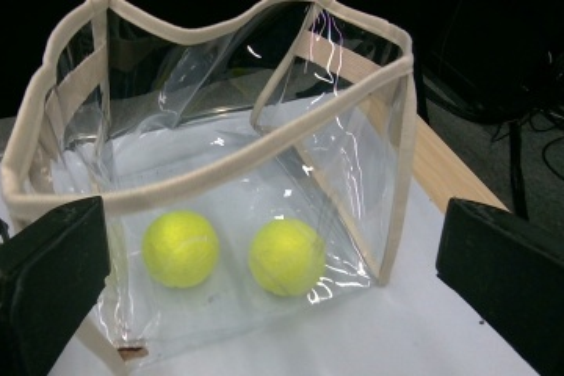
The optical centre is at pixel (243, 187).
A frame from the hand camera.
> In cm, what is the displacement from the camera's optical center to the fuzzy yellow-green tennis ball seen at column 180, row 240? Use the axes x right, y down, z forward.
(-5.3, 4.4, 28.5)
